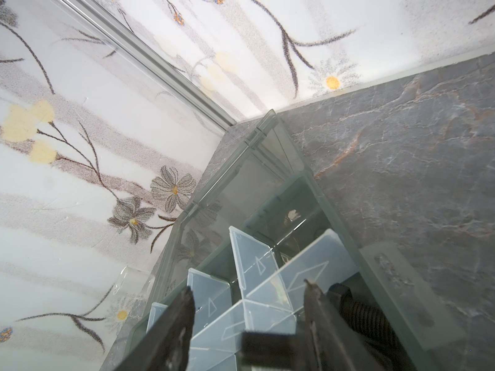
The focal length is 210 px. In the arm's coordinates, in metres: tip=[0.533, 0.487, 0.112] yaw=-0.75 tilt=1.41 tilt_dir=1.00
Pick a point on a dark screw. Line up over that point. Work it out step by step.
Dark screw: pixel (365, 318)
Where the gripper would land: (350, 338)
Gap right in the image ≈ 0.021 m
Gap up in the image ≈ 0.002 m
Image right, in the arm's axes = (cos(yaw), sin(yaw)) = (cos(-0.75), sin(-0.75)) = (0.732, -0.682)
Image up, in the arm's axes = (-sin(yaw), cos(yaw)) = (0.682, 0.732)
Move = gap right × image right + gap up × image up = 0.021 × (0.732, -0.682) + 0.002 × (0.682, 0.732) = (0.017, -0.013) m
Goal = tip + move = (0.533, 0.487) + (0.017, -0.013) = (0.550, 0.474) m
Length of the move = √(0.017² + (-0.013)²) = 0.021 m
Lined up before moving (within 0.02 m)? 0.021 ≥ 0.02, so no
